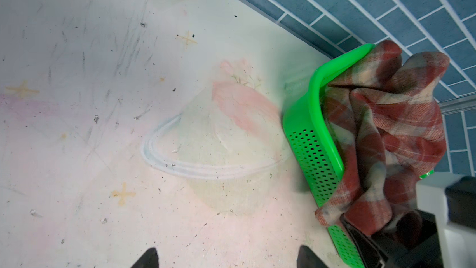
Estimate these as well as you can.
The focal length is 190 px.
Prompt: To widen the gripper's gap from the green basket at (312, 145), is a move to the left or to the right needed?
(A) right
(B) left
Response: B

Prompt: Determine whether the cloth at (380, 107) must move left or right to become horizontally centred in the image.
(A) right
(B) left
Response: B

